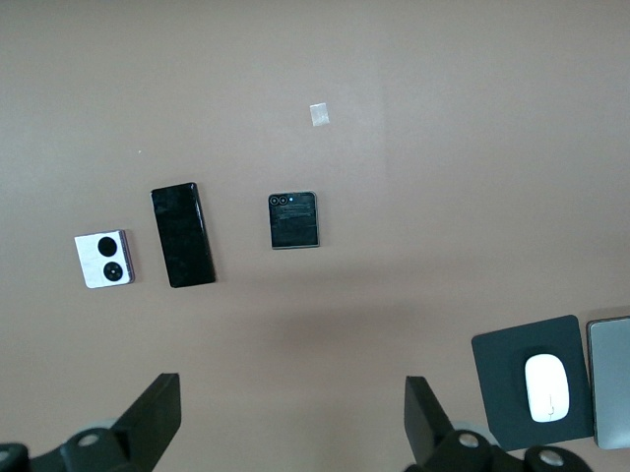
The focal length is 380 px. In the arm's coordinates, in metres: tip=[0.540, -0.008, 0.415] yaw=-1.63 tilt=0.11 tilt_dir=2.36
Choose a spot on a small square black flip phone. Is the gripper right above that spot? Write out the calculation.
Small square black flip phone: at (293, 221)
Spot straight below the gripper: (331, 233)
Error right in the image ≈ -0.056 m
Error up in the image ≈ 0.020 m
Image right, in the arm's axes = (cos(yaw), sin(yaw)) = (cos(-1.63), sin(-1.63)) = (-0.059, -0.998)
Image up, in the arm's axes = (-sin(yaw), cos(yaw)) = (0.998, -0.059)
Move = error right × image right + error up × image up = -0.056 × (-0.059, -0.998) + 0.020 × (0.998, -0.059) = (0.023, 0.055) m
New position = tip + move = (0.540, -0.008) + (0.023, 0.055) = (0.563, 0.047) m
Length of the move = √(0.023² + 0.055²) = 0.060 m
Lined up (within 0.02 m)? 0.060 ≥ 0.02, so no
